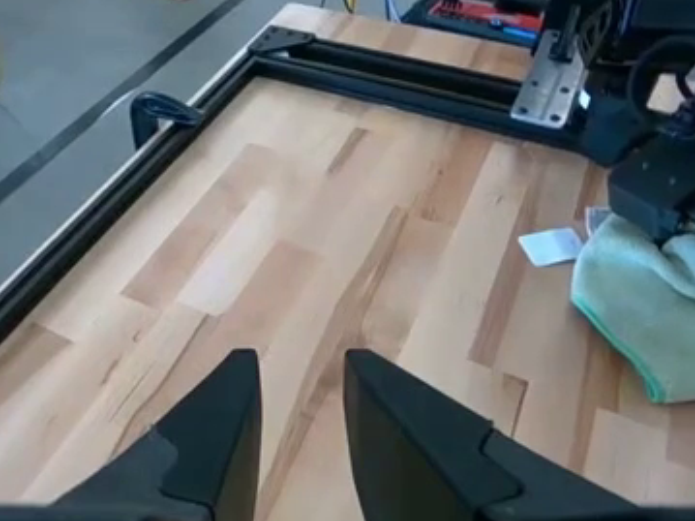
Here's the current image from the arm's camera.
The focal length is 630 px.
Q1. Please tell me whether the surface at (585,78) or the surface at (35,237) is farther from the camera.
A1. surface at (35,237)

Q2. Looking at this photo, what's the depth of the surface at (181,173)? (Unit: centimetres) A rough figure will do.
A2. 59

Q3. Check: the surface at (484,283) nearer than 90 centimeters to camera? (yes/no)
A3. yes

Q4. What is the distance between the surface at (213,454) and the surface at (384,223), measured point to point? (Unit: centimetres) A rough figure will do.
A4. 50

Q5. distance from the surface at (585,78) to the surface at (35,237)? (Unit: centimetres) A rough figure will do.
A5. 157

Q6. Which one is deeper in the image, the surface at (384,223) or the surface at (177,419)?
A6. surface at (384,223)

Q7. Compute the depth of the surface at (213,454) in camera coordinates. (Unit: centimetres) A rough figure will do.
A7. 7

